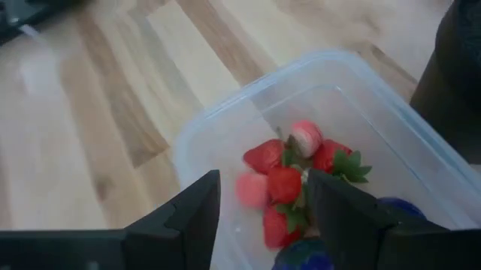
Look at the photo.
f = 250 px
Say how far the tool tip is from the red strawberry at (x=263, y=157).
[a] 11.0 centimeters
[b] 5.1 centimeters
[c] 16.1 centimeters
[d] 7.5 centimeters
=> d
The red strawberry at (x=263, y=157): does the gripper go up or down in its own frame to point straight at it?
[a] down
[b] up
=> a
